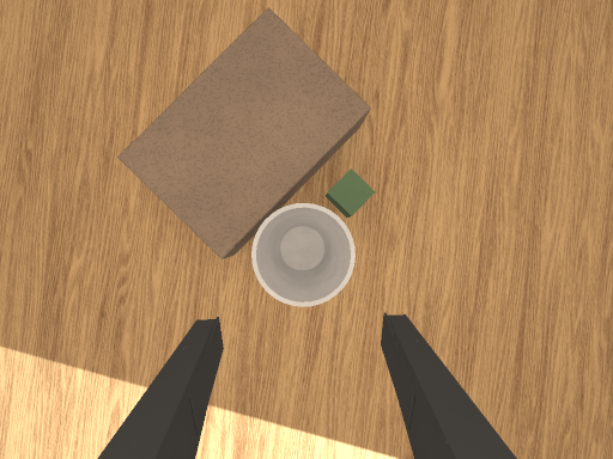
Estimate depth: the box at 246,134. [inches] Just the number.
Answer:
10.4
Check whether the distance from the camera to the block at 350,194 is below 28 inches. Reply YES or NO.
Answer:
YES.
Report the point-to-point distance between the cup at 303,255 and the box at 246,134. [inches] Just the number.
Answer:
4.7
Need depth of the cup at 303,255 from the camera. [inches] Just the number.
Answer:
12.3
Work out how far the block at 350,194 is from the surface at 90,37. [inches] Just the number.
Answer:
11.3
How far away from the viewer does the surface at 583,357 sit in inches? Just the number.
Answer:
12.6
